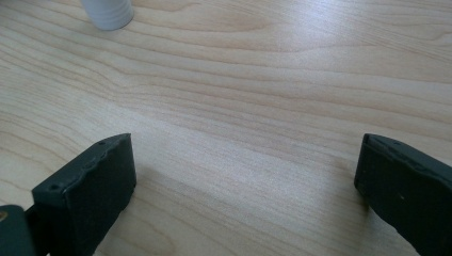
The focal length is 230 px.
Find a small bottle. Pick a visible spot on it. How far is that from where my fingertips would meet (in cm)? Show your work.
Where the fingertips would meet: at (243, 141), depth ≈ 11.2 cm
Small bottle: at (110, 13), depth ≈ 13.0 cm
Forward = object depth − fingertip depth = 13.0 − 11.2 = 1.8 cm
Right of the fingertips ≈ -7.4 cm
Down from the fingertips ≈ -7.1 cm
Distance = √(forward² + right² + down²) = √(1.8² + (-7.4)² + (-7.1)²) = 10.4 cm
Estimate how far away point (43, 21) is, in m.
0.142
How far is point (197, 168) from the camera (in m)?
0.101
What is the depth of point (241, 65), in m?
0.126
